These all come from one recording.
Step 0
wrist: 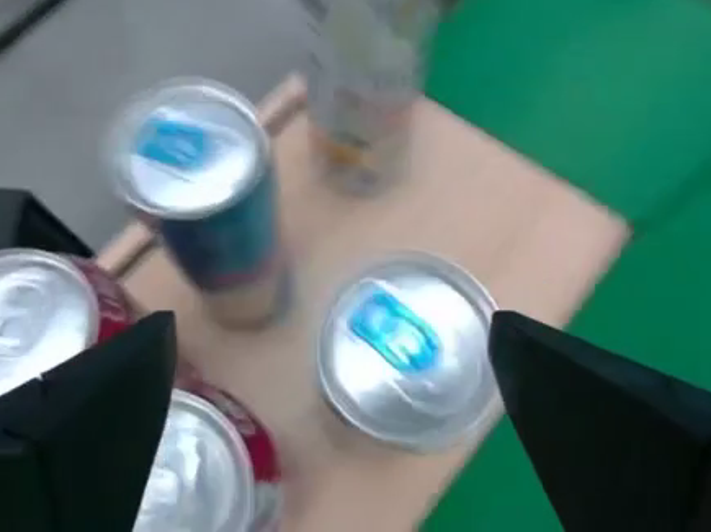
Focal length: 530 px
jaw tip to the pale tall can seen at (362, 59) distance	0.133 m
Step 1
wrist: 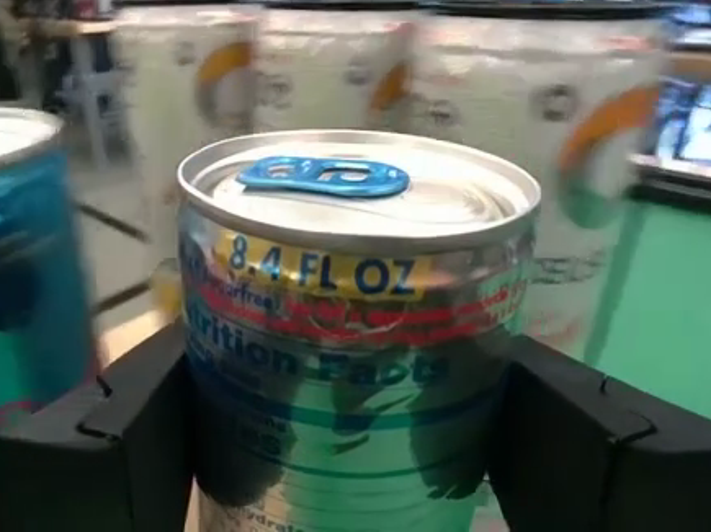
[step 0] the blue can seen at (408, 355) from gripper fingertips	0.036 m
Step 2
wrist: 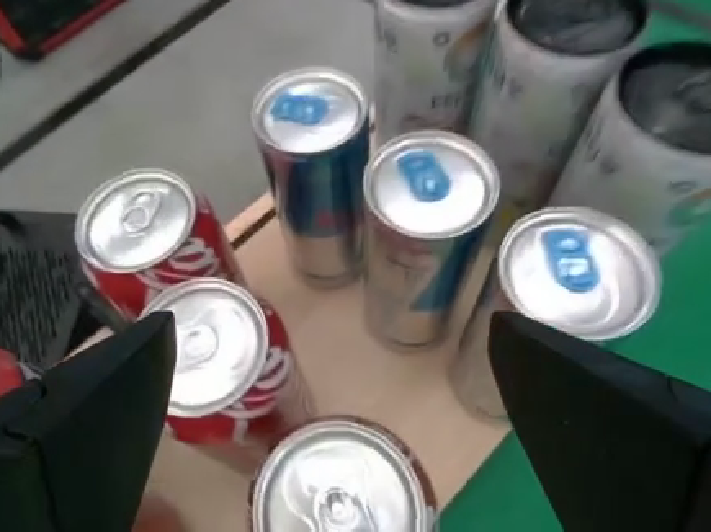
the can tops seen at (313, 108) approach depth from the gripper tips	0.142 m
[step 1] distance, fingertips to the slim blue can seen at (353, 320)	0.046 m
